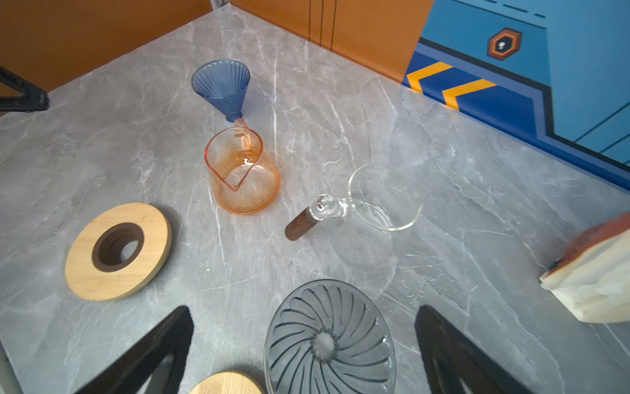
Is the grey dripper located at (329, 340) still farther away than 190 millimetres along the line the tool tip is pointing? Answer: nope
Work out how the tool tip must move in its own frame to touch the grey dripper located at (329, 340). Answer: Go 2.7 centimetres right, 17.0 centimetres down and 9.1 centimetres forward.
